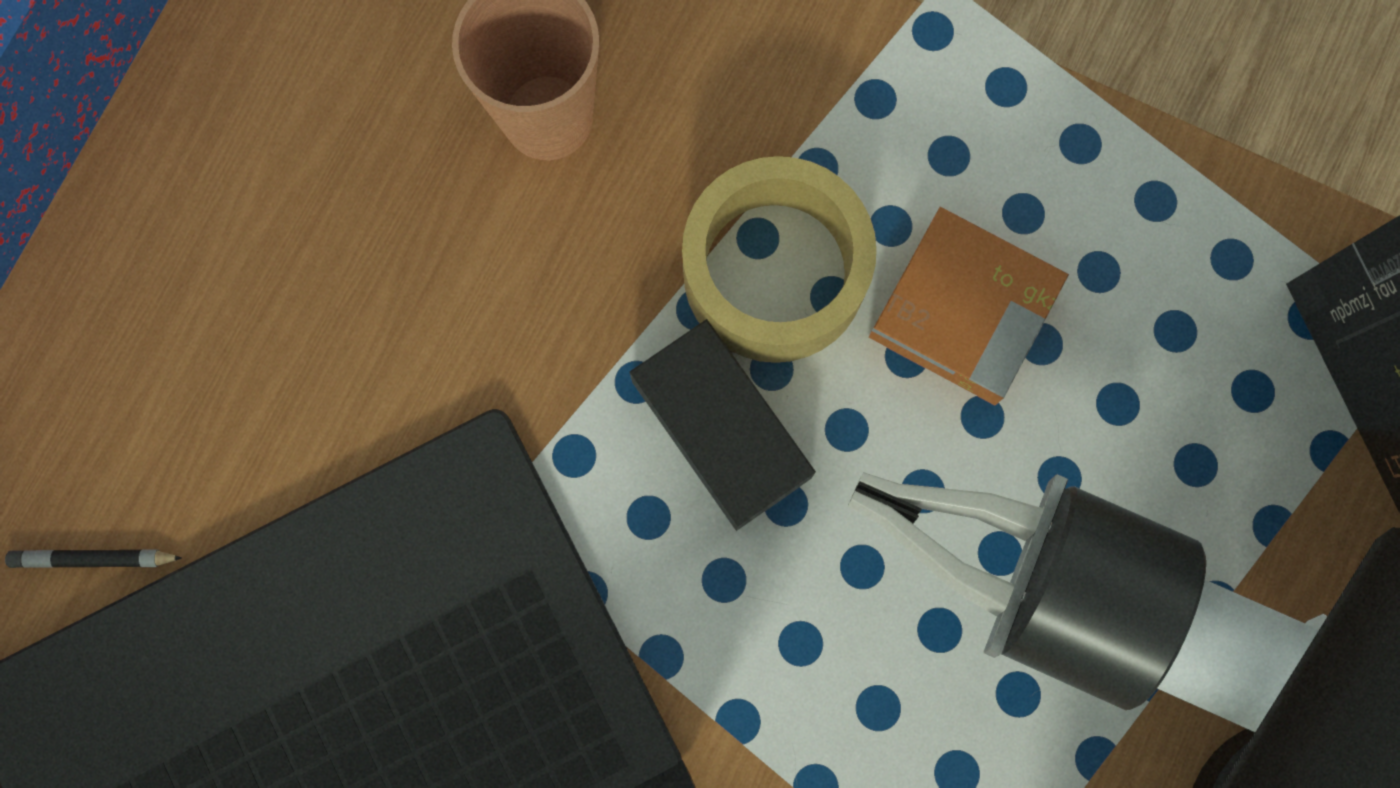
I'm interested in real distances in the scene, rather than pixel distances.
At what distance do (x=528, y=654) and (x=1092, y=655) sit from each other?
0.289 m

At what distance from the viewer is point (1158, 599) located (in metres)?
0.605

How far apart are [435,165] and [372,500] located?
0.188 m

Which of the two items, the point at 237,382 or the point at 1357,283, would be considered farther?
the point at 237,382

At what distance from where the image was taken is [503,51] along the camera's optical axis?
0.768 metres

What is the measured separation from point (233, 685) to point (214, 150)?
29.2 cm

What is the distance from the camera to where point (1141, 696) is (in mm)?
616

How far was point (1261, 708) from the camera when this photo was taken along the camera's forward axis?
61.8cm

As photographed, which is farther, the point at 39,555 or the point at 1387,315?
the point at 39,555

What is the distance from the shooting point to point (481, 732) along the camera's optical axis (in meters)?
0.744

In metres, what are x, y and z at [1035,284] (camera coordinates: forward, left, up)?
(0.768, -0.176, 0.058)

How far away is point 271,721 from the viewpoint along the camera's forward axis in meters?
0.746

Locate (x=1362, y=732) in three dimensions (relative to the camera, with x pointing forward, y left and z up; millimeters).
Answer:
(385, -174, -89)

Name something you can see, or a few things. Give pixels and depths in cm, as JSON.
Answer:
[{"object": "cup", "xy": [531, 69], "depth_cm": 80.0}, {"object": "pen", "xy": [87, 558], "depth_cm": 76.3}]

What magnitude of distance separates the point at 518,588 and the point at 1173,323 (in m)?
0.378

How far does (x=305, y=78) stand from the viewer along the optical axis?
0.815 metres

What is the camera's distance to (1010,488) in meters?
0.777

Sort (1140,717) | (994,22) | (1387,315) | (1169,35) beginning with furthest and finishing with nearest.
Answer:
(1169,35) > (994,22) > (1140,717) > (1387,315)
